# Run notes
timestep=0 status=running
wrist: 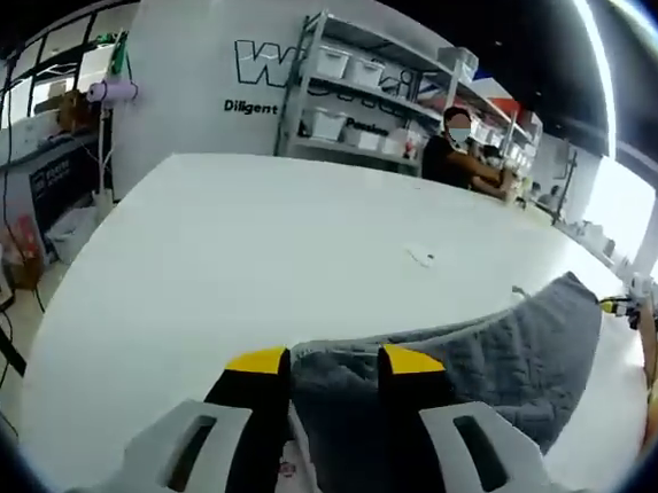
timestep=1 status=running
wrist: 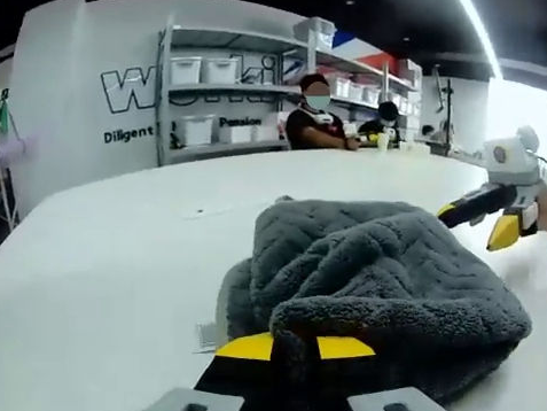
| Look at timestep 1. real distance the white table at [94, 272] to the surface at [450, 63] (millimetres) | 6502 |
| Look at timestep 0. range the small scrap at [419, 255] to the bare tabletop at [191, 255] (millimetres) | 308 |
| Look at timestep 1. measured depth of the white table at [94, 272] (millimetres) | 219 |
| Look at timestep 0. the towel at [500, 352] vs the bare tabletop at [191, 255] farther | bare tabletop |
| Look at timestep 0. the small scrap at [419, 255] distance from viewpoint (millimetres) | 349 |
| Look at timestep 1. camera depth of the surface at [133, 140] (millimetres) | 2139 |
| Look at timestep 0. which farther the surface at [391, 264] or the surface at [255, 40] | surface at [255, 40] |
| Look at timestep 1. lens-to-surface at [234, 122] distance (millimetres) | 2734 |
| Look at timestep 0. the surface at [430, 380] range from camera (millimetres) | 76 |
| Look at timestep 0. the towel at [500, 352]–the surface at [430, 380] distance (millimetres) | 170 |
